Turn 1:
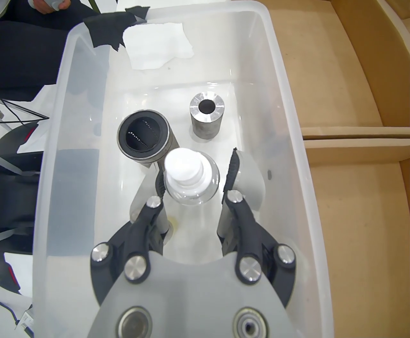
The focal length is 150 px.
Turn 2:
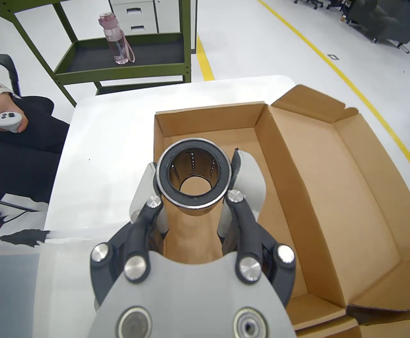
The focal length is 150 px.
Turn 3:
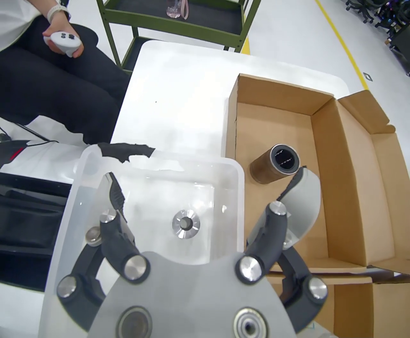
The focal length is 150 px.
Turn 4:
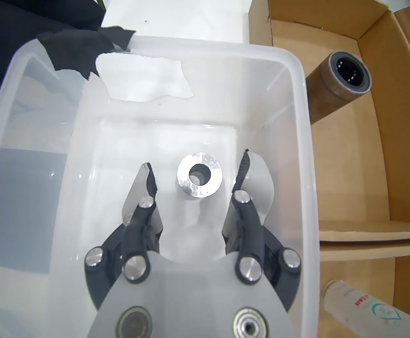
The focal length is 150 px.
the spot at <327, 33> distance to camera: 22.8 cm
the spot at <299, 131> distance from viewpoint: 9.0 cm
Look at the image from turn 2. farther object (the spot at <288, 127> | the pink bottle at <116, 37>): the pink bottle at <116, 37>
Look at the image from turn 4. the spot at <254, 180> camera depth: 9.5 cm
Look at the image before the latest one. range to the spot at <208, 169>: 21.8 cm
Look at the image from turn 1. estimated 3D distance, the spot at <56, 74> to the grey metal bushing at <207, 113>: 47.0 cm
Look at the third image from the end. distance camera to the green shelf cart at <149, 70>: 70.0 cm
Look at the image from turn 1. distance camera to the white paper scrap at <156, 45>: 16.7 cm
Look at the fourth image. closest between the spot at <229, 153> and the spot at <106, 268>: the spot at <106, 268>
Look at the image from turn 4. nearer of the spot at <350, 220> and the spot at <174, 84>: the spot at <174, 84>
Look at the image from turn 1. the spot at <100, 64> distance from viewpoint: 18.0 cm
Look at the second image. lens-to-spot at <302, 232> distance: 21.1 cm
